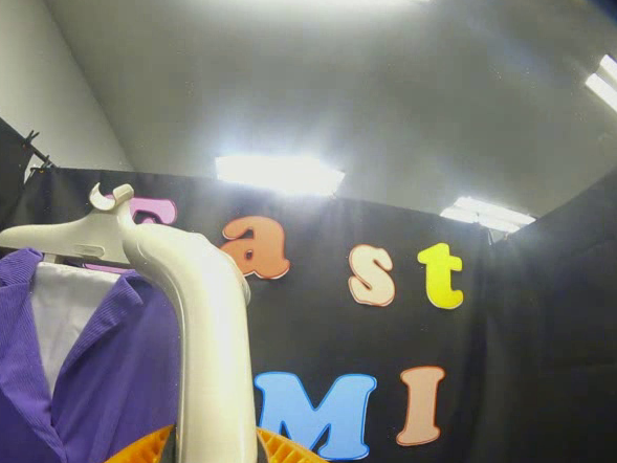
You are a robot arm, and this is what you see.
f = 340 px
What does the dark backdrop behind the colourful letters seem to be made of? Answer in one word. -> Fabric
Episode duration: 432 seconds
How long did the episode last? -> The episode lasted 432 seconds.
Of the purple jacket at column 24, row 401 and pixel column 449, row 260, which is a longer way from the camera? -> Pixel column 449, row 260 is further.
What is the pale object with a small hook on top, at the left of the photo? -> It is a clothes hanger.
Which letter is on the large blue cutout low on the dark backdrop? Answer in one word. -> M
